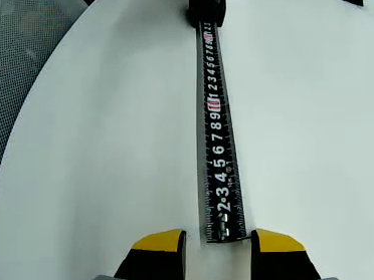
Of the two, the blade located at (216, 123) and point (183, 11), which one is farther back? point (183, 11)
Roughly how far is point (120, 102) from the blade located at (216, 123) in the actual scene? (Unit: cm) 9.4
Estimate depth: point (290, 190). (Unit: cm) 13.9
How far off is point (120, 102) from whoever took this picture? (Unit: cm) 19.1
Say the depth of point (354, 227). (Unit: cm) 11.6
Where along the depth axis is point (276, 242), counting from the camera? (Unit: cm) 8.6
